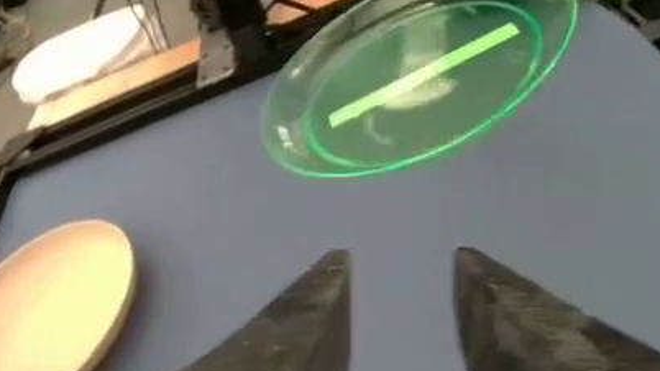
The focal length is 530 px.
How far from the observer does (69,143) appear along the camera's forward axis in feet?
2.318

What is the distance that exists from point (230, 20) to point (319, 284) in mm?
594

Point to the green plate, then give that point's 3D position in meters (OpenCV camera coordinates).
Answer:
(419, 69), at (0.047, -0.060, 0.273)

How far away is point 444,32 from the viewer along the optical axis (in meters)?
0.282

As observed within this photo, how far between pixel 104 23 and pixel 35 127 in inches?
42.11

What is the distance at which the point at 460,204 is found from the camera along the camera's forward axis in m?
0.418

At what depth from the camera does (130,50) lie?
155.3 centimetres

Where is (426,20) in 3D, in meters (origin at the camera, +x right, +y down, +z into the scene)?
(0.054, -0.093, 0.295)

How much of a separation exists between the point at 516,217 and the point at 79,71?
146.4 centimetres

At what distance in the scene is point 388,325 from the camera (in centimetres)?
37.3

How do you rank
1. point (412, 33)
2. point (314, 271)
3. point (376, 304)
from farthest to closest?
point (376, 304)
point (412, 33)
point (314, 271)

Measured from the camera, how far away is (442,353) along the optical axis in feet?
1.128

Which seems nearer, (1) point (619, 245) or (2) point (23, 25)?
(1) point (619, 245)

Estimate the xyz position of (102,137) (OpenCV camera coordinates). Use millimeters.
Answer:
(-290, -62, 698)

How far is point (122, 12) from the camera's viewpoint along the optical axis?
1.736 metres

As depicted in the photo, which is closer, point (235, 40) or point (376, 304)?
point (376, 304)

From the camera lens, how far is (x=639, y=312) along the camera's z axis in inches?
12.24

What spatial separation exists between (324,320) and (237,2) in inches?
23.50
